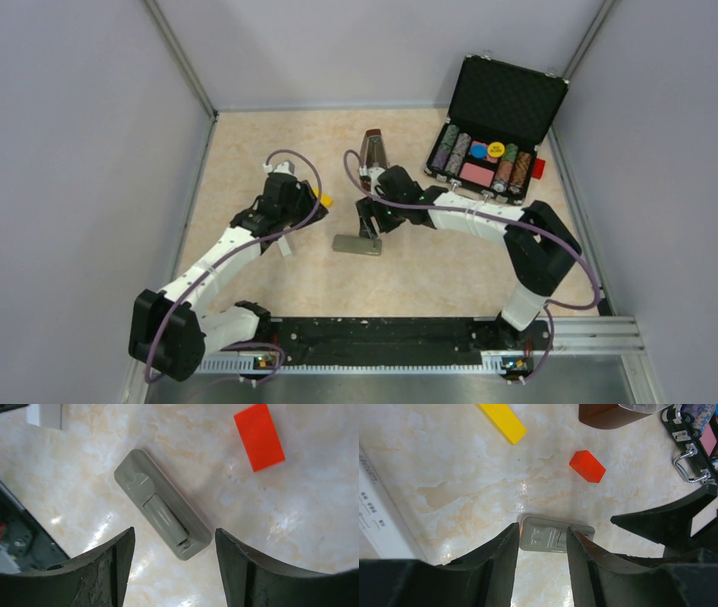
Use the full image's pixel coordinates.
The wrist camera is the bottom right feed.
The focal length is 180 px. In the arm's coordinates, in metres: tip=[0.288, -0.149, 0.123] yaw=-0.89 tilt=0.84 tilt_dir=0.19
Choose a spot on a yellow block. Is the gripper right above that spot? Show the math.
Yellow block: pixel (503, 421)
Where the gripper would land: (502, 508)
Gap right in the image ≈ -0.002 m
Gap up in the image ≈ 0.107 m
Image right, in the arm's axes = (cos(yaw), sin(yaw)) = (cos(-0.89), sin(-0.89)) = (0.629, -0.777)
Image up, in the arm's axes = (-sin(yaw), cos(yaw)) = (0.777, 0.629)
Move = gap right × image right + gap up × image up = -0.002 × (0.629, -0.777) + 0.107 × (0.777, 0.629) = (0.082, 0.069) m
New position = tip + move = (0.288, -0.149) + (0.082, 0.069) = (0.370, -0.080) m
Length of the move = √(0.082² + 0.069²) = 0.107 m
Lined up (within 0.02 m)? 0.107 ≥ 0.02, so no
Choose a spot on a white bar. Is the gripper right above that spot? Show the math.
White bar: pixel (380, 527)
Where the gripper would land: (502, 508)
Gap right in the image ≈ -0.123 m
Gap up in the image ≈ -0.004 m
Image right, in the arm's axes = (cos(yaw), sin(yaw)) = (cos(-0.89), sin(-0.89)) = (0.629, -0.777)
Image up, in the arm's axes = (-sin(yaw), cos(yaw)) = (0.777, 0.629)
Move = gap right × image right + gap up × image up = -0.123 × (0.629, -0.777) + (-0.004) × (0.777, 0.629) = (-0.080, 0.093) m
New position = tip + move = (0.288, -0.149) + (-0.080, 0.093) = (0.208, -0.056) m
Length of the move = √((-0.080)² + 0.093²) = 0.123 m
Lined up (within 0.02 m)? 0.123 ≥ 0.02, so no
